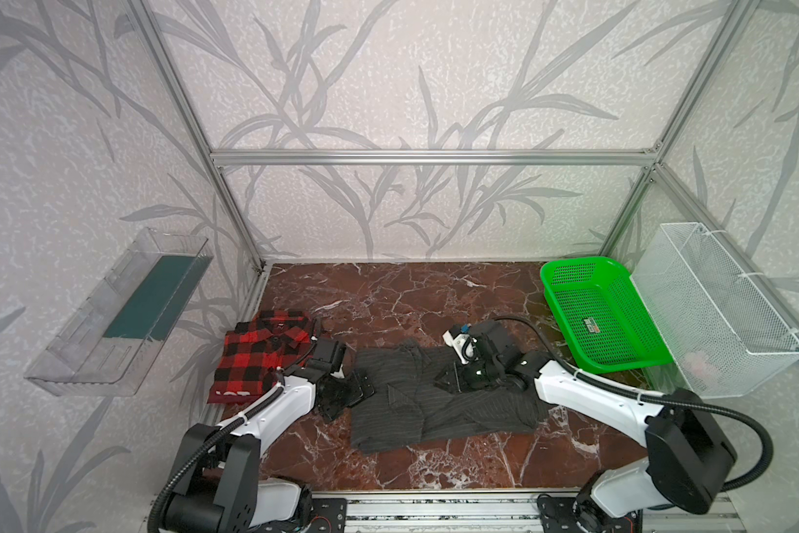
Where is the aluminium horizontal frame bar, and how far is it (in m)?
(267, 156), 0.958 m
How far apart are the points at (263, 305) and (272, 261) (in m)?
0.209
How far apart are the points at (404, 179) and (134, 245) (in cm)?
67.1
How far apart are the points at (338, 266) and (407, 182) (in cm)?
38.8
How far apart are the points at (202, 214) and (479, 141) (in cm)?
78.0
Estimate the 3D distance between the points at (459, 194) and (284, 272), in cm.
64.0
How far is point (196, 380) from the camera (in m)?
0.952
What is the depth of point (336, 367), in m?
0.746
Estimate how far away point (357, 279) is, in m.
1.201
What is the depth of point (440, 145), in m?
0.976
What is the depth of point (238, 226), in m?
1.124
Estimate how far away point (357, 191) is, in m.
1.083
